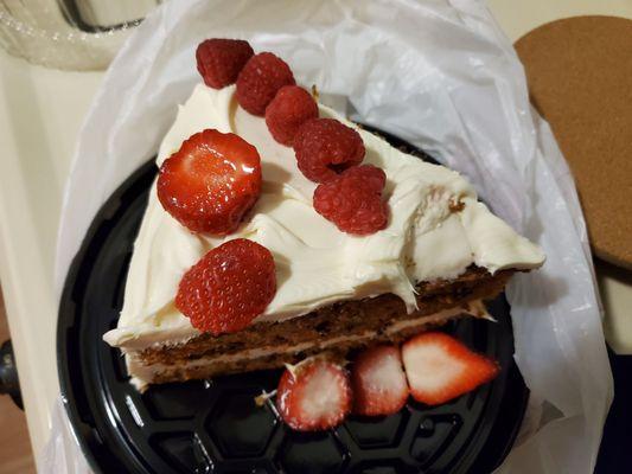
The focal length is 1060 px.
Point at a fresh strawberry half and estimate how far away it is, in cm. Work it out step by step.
Location: (210, 181)
Edges: (174, 217), (249, 143)
Size in the image = √((249 - 174)² + (217 - 143)²) = 105 px
Physical size ≈ 3.4 cm
Depth = focal length · physical size / size in the image = 1060 · 3.4 / 105 = 34.3 cm
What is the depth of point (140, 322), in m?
0.333
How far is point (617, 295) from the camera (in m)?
0.388
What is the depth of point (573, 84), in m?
0.410
